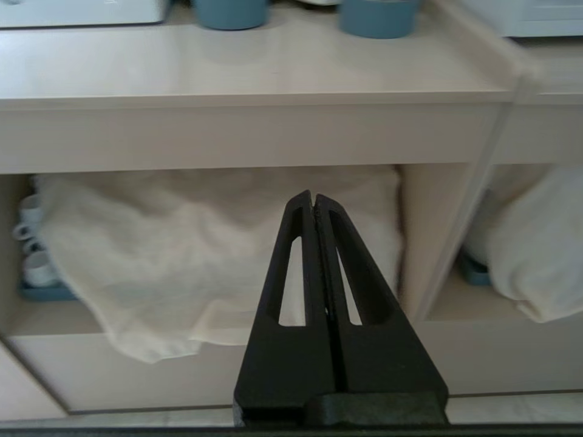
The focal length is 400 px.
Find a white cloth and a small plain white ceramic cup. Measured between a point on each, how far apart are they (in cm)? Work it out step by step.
White cloth: pixel (158, 235), depth ≈ 73.7 cm
Small plain white ceramic cup: pixel (39, 275), depth ≈ 78.7 cm
Difference across the image ≈ 27.1 cm
Depth difference = 78.7 - 73.7 = 5.0 cm
Straight-line distance = √(difference across the image² + depth difference²) = √(27.1² + 5.0²) = 27.6 cm
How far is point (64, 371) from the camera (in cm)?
85.9
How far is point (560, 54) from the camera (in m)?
0.539
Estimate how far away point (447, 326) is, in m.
0.809
